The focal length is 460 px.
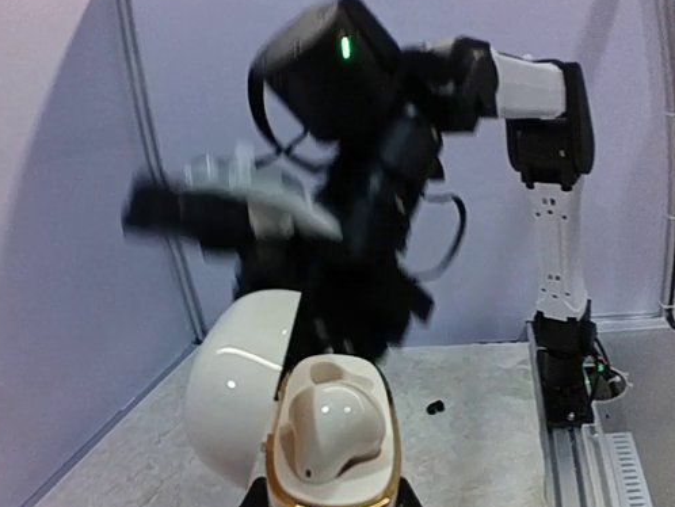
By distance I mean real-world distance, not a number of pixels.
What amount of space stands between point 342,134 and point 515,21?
1.998 feet

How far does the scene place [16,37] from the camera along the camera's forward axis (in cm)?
59.6

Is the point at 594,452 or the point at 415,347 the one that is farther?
the point at 415,347

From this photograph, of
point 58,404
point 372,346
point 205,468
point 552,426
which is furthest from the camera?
point 58,404

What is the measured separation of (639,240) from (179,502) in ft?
2.852

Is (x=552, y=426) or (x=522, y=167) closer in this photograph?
(x=522, y=167)

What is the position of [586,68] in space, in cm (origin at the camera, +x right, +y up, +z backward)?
(42.0, 31.3, -66.0)

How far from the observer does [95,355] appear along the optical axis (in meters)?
0.753

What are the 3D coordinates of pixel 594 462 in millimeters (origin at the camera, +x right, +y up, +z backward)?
(324, -261, -476)

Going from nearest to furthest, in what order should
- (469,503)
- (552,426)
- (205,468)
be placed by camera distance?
(469,503)
(552,426)
(205,468)

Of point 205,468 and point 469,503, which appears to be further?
point 205,468

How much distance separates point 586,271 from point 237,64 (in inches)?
30.30

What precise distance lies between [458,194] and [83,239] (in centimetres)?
68.6

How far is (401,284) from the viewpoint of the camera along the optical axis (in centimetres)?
22.5

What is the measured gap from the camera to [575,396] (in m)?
0.585

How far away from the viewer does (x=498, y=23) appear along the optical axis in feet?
2.230

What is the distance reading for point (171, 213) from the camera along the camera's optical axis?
18.8 centimetres

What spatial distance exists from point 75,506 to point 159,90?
2.652 feet

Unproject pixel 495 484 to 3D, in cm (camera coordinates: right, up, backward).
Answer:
(19.3, -28.0, -49.0)

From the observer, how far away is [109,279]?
81.0 cm

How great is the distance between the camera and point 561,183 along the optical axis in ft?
1.532

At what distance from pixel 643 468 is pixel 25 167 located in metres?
1.001

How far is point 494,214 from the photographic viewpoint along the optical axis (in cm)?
79.4
